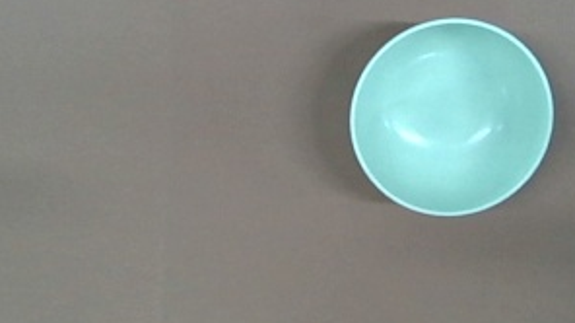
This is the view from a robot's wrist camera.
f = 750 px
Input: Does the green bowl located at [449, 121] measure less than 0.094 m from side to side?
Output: No.
